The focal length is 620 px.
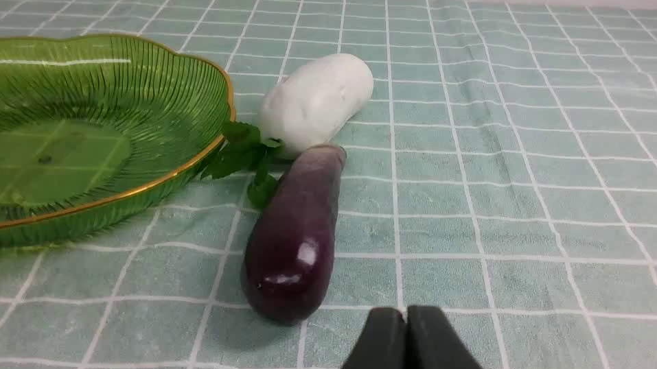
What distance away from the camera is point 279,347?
30.0cm

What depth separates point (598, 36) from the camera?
25.42 inches

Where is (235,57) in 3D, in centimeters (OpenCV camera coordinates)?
(-8.5, -11.7, 58.5)

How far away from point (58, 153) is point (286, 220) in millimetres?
207

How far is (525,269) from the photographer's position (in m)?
0.344

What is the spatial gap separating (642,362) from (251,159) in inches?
10.12

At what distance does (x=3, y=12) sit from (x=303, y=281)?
0.534 meters

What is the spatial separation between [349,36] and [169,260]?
0.359 m

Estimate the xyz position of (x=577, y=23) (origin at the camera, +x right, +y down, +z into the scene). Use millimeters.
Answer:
(277, -180, 677)

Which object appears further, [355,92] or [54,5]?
[54,5]

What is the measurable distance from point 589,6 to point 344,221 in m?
0.514

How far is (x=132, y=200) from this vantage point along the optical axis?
0.347m

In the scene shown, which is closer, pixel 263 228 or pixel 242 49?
pixel 263 228

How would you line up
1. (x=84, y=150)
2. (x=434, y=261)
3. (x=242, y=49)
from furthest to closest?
1. (x=242, y=49)
2. (x=84, y=150)
3. (x=434, y=261)

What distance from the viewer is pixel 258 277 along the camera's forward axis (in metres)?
0.292

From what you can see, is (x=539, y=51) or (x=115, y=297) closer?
(x=115, y=297)

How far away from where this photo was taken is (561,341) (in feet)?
0.985

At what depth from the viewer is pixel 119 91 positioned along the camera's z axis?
1.627 ft

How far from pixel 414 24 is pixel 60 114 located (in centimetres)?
36.2

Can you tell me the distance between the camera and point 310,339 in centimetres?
30.4

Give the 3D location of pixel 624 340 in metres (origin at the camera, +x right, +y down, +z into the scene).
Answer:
(0.148, 0.078, 0.301)

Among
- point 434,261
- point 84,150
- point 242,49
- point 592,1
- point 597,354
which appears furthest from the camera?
point 592,1

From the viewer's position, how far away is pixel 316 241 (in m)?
0.305
